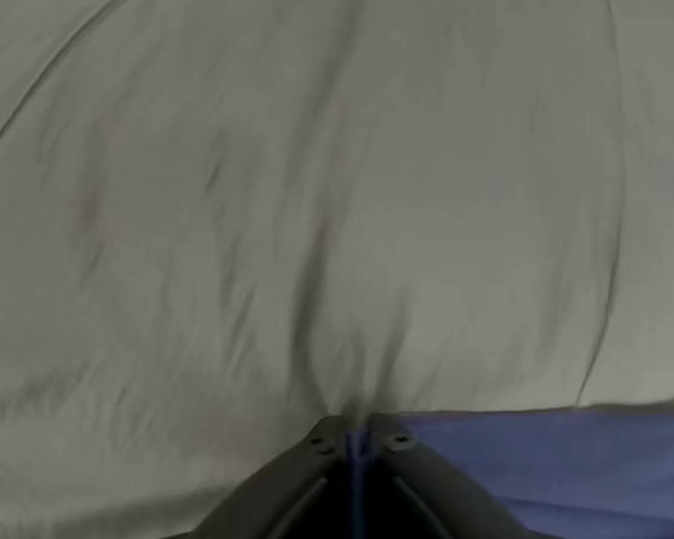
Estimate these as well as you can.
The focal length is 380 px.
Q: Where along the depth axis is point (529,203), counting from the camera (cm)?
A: Point (529,203) sits about 12.5 cm away.
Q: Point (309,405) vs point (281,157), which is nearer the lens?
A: Point (309,405) is closer to the camera.
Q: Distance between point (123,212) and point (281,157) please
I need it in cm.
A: 5.5 cm or so.
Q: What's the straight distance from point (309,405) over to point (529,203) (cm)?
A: Best guess: 10.2 cm.
